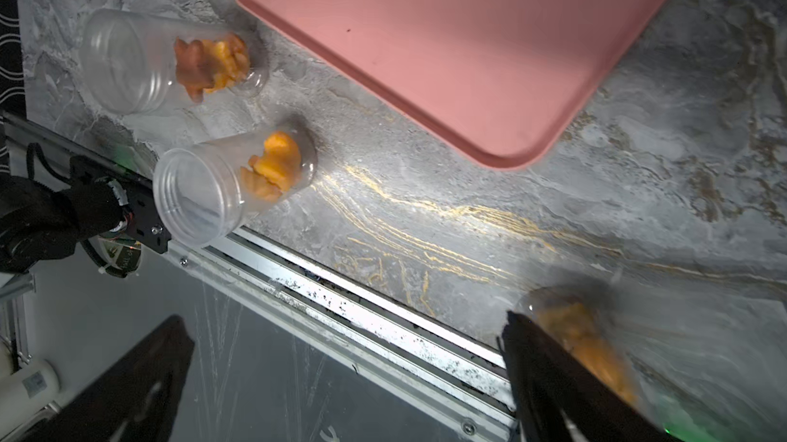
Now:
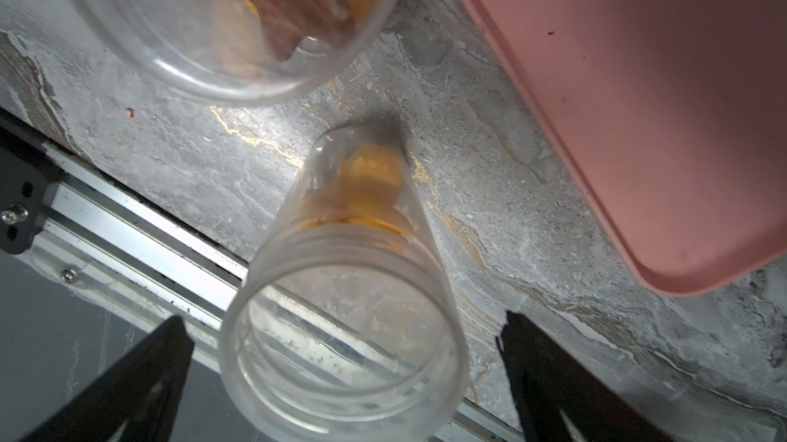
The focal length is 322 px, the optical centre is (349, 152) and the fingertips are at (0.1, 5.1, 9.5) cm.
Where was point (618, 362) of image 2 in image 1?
[533, 252]
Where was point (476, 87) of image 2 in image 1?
[328, 78]
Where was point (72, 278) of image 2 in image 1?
[185, 263]
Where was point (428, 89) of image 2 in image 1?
[305, 91]
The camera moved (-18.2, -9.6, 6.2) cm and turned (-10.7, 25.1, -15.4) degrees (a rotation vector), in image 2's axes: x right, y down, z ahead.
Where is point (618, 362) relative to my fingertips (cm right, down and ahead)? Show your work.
Match in image 1: (533, 252)
Lens distortion: small
Without the rotation = (533, 252) rotated by (10.7, -25.1, 15.4) degrees = (353, 202)
Disparity in x = 353 - 618 = -265 px
Pixels from centre = 353 - 349 = 4 px
Depth = (focal length * move right - pixels from centre * move ahead) / disparity = (322 * (-18.2) - 4 * 6.2) / (-265) = (-5860.4 - 24.8) / (-265) = -5885.2 / (-265) = 22.2 cm
Right of the camera: about 18.7 cm
Down from the camera: about 13.6 cm
Offset = (right, down, depth) - fingertips = (18.7, 13.6, 22.2) - (0.1, 5.1, 9.5) = (18.6, 8.5, 12.7) cm
Is that point where the fingertips would close? no
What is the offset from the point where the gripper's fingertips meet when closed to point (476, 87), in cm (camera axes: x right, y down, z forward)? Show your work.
Match in image 1: (328, 78)
Lens distortion: small
Without the rotation = (328, 78) rotated by (10.7, -25.1, 15.4) degrees = (202, -28)
Disparity in x = 202 - 476 = -274 px
Pixels from centre = 202 - 349 = -147 px
Depth = (focal length * move right - pixels from centre * move ahead) / disparity = (322 * (-18.2) - (-147) * 6.2) / (-274) = (-5860.4 - (-911.4)) / (-274) = -4949 / (-274) = 18.1 cm
Right of the camera: about 7.2 cm
Down from the camera: about -3.4 cm
Offset = (right, down, depth) - fingertips = (7.2, -3.4, 18.1) - (0.1, 5.1, 9.5) = (7.1, -8.5, 8.6) cm
Is that point where the fingertips would close? no
